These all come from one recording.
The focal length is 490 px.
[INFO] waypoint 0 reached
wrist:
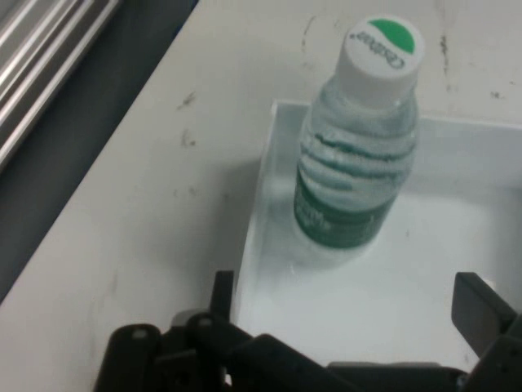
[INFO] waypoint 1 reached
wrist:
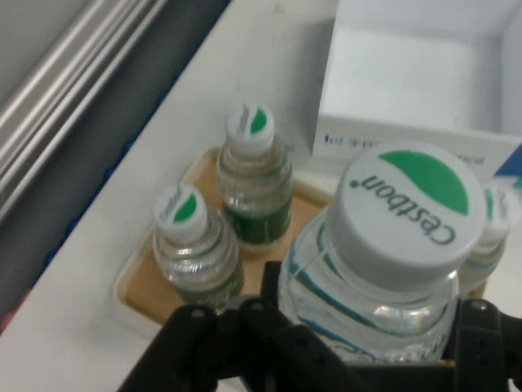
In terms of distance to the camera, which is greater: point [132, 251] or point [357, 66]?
Point [357, 66]
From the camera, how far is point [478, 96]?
544 millimetres
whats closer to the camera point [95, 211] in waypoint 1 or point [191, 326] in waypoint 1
Point [191, 326] in waypoint 1
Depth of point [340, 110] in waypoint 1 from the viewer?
542 millimetres
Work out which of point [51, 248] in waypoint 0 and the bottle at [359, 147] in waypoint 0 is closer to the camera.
The bottle at [359, 147] in waypoint 0
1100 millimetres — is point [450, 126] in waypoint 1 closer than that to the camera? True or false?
True
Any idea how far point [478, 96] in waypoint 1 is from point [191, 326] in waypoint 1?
513 millimetres
